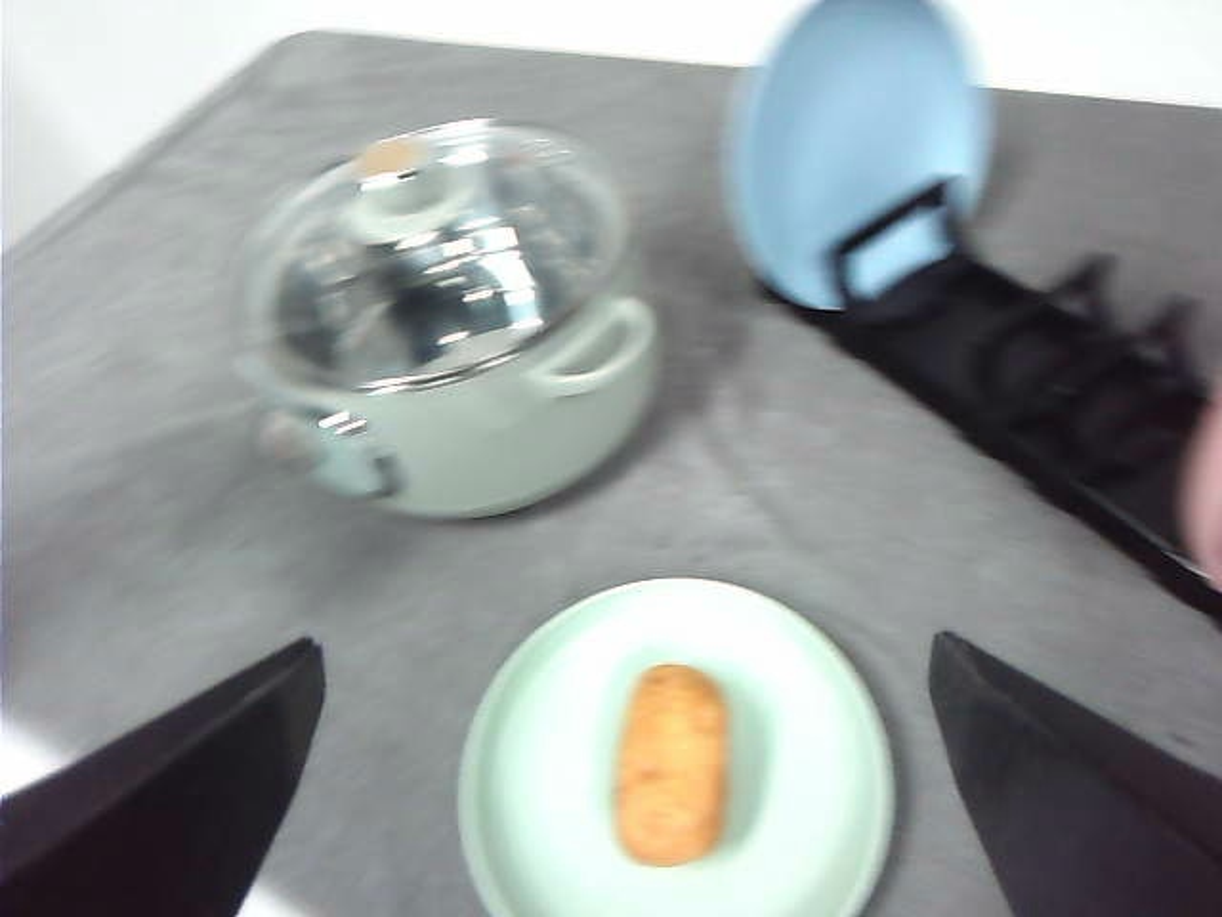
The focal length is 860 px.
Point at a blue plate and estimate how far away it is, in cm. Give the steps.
Pixel: (863, 113)
Opposite edges: (738, 224), (963, 53)
Size in the image = √((963 - 738)² + (224 - 53)²) = 283 px
True size ≈ 18.7 cm
Distance from the camera = focal length × true size / size in the image = 860 × 18.7 / 283 = 56.8 cm
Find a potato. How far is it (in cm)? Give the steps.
Pixel: (673, 749)
Opposite edges: (672, 665), (672, 864)
Size in the image = 864 - 665 = 199 px
True size ≈ 8.6 cm
Distance from the camera = focal length × true size / size in the image = 860 × 8.6 / 199 = 37.2 cm
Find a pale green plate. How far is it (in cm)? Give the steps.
Pixel: (799, 851)
Opposite edges: (466, 747), (886, 747)
Size in the image = 886 - 466 = 420 px
True size ≈ 20.2 cm
Distance from the camera = focal length × true size / size in the image = 860 × 20.2 / 420 = 41.4 cm
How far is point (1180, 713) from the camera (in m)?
0.412
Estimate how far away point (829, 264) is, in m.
0.566
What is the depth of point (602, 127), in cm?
81.1
